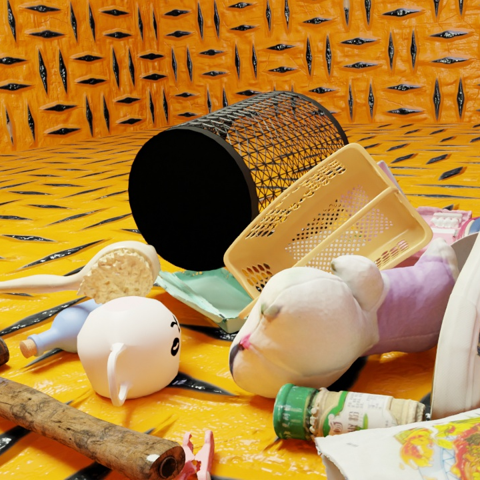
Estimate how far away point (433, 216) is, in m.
0.755
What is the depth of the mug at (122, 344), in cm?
54.2
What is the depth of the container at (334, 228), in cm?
60.8
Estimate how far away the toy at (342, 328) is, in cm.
53.2
